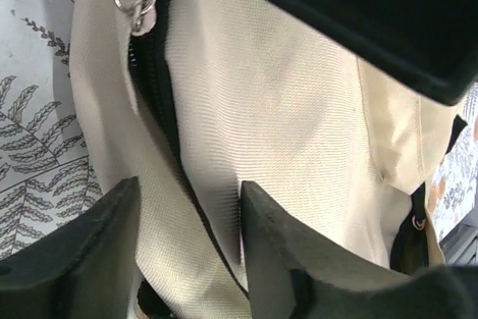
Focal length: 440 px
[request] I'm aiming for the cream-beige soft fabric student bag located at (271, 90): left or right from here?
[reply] Right
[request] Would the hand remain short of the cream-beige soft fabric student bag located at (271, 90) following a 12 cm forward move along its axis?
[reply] Nope
